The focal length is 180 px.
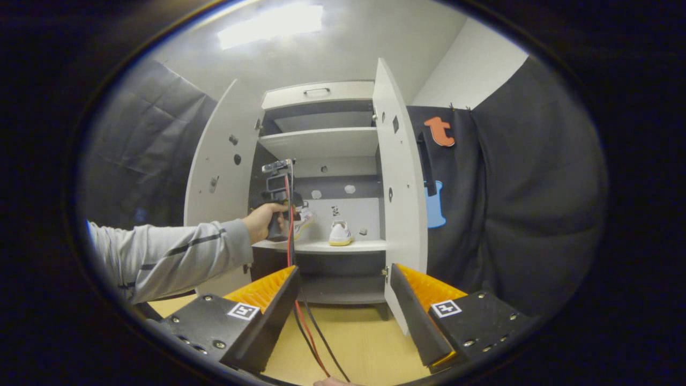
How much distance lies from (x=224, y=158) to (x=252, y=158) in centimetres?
17.2

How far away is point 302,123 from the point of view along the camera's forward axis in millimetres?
765

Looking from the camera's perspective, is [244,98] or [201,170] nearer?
[201,170]

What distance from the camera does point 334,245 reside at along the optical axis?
0.517 m

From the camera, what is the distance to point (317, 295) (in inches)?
19.44

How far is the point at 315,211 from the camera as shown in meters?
0.805

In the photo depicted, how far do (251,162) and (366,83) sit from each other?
63.9 centimetres

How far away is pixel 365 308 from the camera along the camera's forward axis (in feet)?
1.711

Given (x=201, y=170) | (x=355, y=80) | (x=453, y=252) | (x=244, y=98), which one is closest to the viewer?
(x=201, y=170)

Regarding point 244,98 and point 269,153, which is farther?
point 269,153

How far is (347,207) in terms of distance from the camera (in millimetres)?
801

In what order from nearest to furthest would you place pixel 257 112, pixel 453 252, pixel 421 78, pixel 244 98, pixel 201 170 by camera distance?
1. pixel 201 170
2. pixel 244 98
3. pixel 257 112
4. pixel 453 252
5. pixel 421 78

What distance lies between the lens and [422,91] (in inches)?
69.01

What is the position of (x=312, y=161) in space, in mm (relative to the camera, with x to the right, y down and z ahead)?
(-162, -210, 862)

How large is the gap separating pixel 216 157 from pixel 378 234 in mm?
719

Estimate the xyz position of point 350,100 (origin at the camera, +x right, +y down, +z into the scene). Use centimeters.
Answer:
(2.7, -45.6, 60.8)

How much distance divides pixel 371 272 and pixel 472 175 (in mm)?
907

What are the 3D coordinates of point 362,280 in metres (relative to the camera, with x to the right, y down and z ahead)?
(0.074, 0.385, 0.623)

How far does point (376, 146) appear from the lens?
0.727 metres

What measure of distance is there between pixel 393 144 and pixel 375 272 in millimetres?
612

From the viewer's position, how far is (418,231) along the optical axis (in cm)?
24.1

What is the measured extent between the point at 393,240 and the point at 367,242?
238 millimetres

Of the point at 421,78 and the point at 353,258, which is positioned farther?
the point at 421,78
